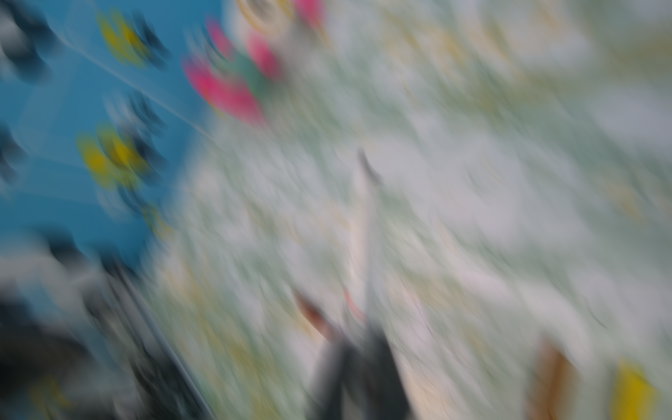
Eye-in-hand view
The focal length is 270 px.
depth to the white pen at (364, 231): 0.084 meters
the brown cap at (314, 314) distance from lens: 0.299 meters
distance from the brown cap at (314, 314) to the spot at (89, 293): 0.494 meters
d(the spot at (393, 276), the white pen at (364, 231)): 0.195 meters
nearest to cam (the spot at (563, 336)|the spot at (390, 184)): The spot at (563, 336)
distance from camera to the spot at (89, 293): 0.535 meters
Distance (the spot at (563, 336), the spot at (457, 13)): 0.303 meters
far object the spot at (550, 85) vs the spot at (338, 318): The spot at (338, 318)
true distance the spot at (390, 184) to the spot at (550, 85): 0.165 meters
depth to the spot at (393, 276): 0.265 meters
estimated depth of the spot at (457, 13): 0.270 meters
